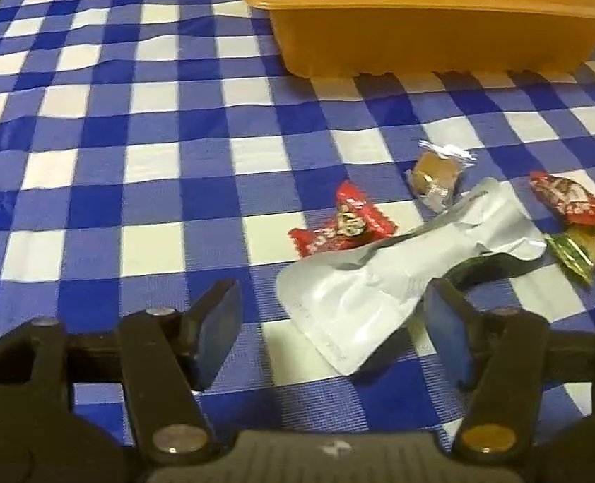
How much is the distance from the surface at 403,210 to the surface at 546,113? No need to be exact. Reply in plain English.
Straight-line distance, the surface at 403,210 to the surface at 546,113: 5 inches.

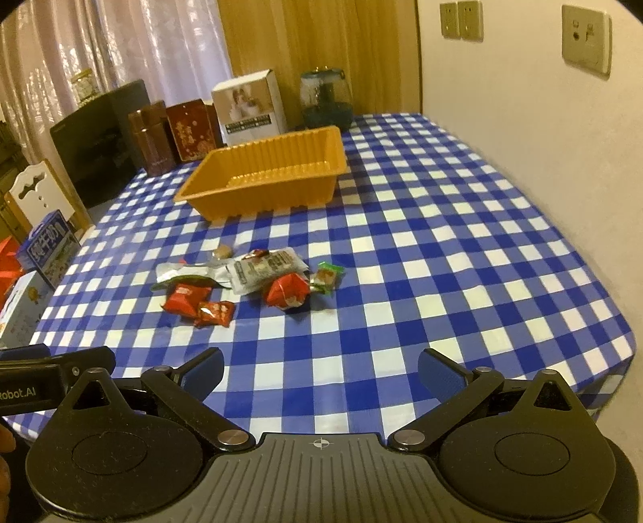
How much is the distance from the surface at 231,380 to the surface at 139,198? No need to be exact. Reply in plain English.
Straight-line distance, the surface at 231,380 to the surface at 139,198: 23 inches.

